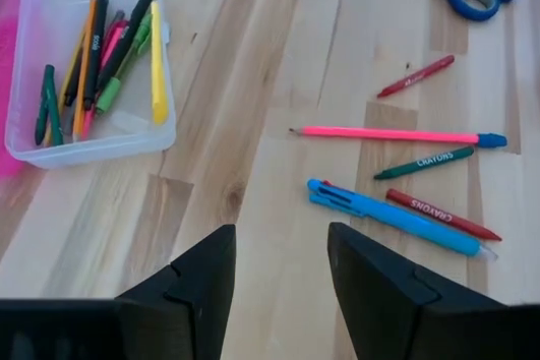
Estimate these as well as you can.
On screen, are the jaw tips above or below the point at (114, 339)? above
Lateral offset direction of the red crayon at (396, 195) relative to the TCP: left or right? right
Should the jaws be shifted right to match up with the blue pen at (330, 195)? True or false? true
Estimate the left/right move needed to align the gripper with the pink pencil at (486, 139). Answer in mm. right: 185 millimetres
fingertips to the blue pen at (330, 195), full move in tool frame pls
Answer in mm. right: 49 millimetres, down: 43 millimetres, forward: 145 millimetres
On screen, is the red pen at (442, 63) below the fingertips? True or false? false
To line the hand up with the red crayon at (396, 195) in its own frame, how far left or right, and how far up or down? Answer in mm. right: 103 millimetres, down: 44 millimetres
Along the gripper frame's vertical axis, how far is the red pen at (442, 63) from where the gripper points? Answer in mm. up: 56 millimetres
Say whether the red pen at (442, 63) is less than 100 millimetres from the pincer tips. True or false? false
